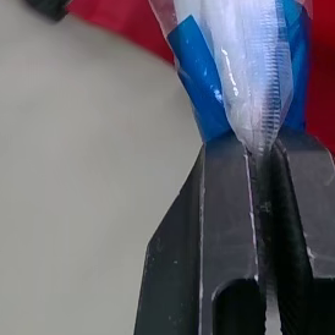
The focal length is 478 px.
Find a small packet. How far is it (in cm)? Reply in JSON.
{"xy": [241, 32], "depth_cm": 9.7}
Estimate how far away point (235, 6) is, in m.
0.100
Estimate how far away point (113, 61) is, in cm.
20.1
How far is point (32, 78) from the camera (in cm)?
20.9
